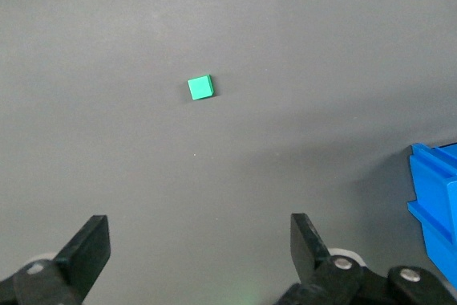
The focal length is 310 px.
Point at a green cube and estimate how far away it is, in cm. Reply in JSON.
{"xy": [200, 87], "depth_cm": 56.3}
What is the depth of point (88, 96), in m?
0.597
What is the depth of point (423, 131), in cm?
56.9
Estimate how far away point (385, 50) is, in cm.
54.5
